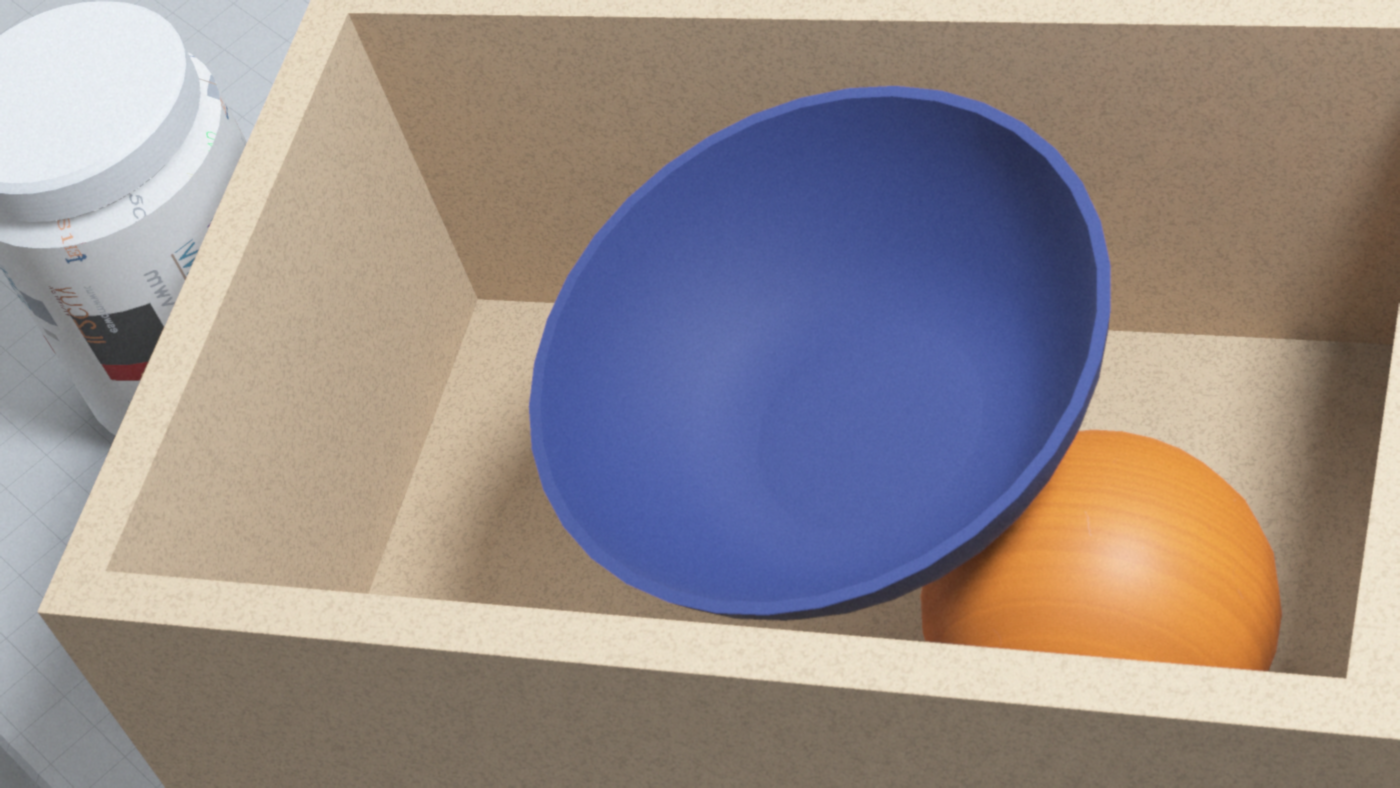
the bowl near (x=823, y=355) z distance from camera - 70.2 centimeters
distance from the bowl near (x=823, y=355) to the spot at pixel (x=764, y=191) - 4.2 centimeters
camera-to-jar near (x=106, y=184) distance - 75.4 centimeters
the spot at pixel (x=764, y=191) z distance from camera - 70.5 centimeters
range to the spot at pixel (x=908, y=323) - 69.7 centimeters
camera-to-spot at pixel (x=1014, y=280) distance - 68.1 centimeters
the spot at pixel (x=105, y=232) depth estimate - 76.2 centimeters
